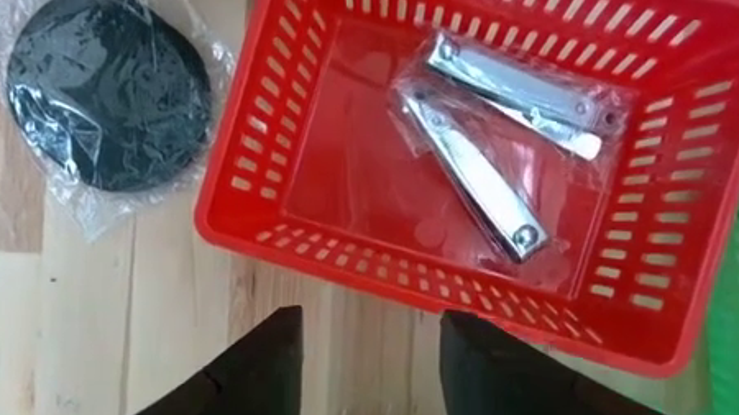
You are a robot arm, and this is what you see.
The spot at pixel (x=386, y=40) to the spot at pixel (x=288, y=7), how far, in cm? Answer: About 5.2 cm.
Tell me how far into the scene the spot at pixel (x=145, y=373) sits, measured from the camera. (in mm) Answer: About 218 mm from the camera.
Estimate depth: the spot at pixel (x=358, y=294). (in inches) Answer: It's about 8.6 in away.
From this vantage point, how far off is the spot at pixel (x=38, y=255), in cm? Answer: Close to 22.3 cm.
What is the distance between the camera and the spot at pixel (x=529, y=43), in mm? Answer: The depth is 206 mm.
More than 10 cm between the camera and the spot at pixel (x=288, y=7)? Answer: Yes
